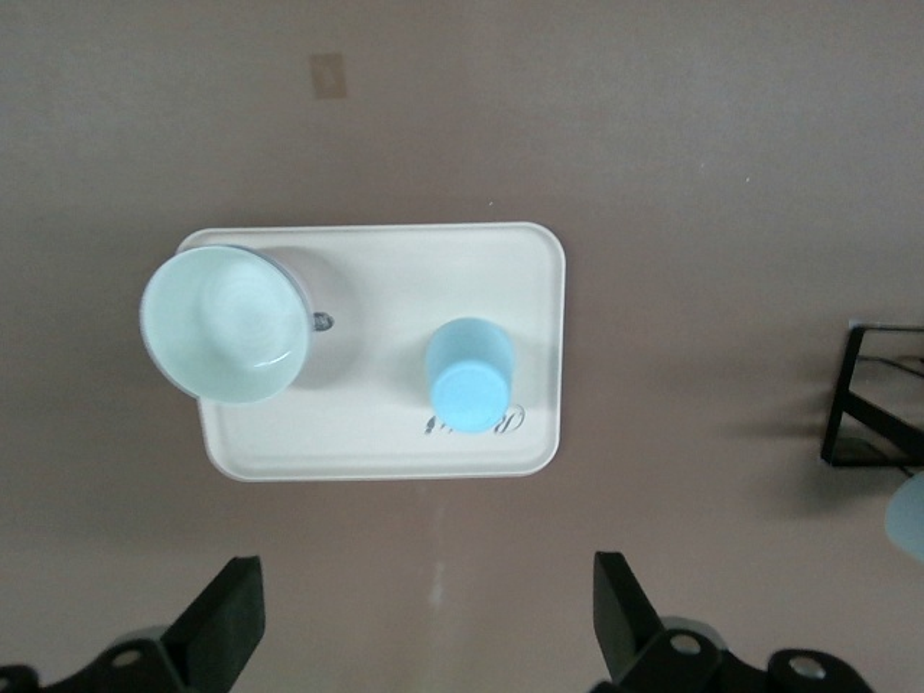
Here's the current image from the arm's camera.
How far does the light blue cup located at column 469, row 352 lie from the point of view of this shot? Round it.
About 40 cm.

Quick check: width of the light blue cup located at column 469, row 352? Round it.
I'd say 6 cm.

